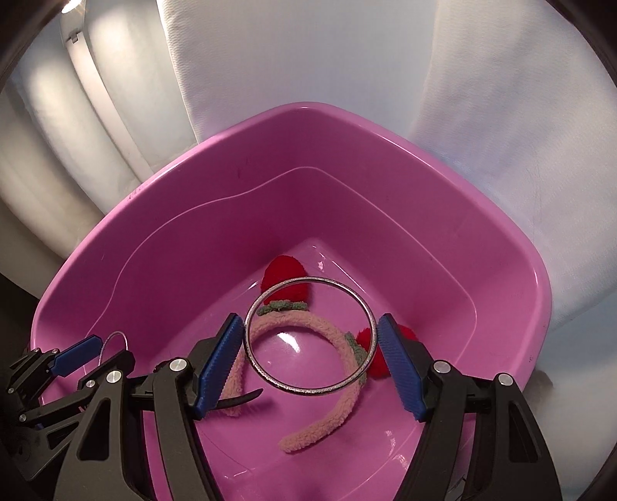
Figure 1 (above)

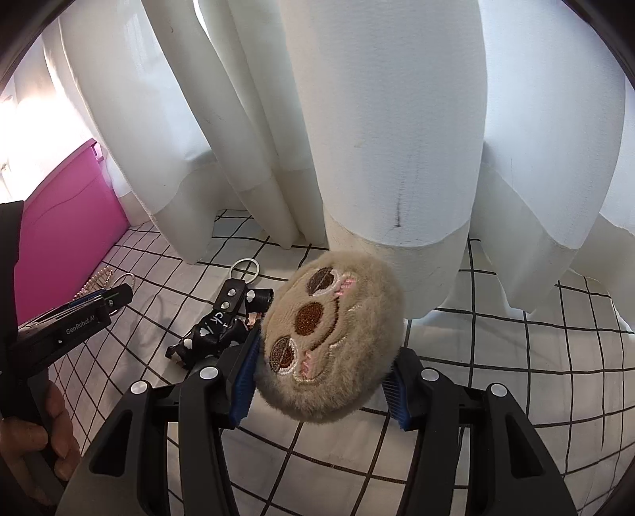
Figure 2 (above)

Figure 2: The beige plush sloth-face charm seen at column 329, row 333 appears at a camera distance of 85 millimetres.
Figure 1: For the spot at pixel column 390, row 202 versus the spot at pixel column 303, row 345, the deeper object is the spot at pixel column 303, row 345.
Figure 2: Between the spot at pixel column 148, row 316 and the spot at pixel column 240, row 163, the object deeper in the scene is the spot at pixel column 148, row 316.
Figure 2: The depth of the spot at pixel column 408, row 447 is 106 millimetres.
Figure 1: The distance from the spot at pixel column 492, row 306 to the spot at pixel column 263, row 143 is 215 millimetres.
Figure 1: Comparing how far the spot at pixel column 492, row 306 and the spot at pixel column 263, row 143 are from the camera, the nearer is the spot at pixel column 492, row 306.
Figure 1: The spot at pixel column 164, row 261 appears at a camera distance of 194 millimetres.
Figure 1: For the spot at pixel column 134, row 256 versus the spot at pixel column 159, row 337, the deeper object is the spot at pixel column 159, row 337.
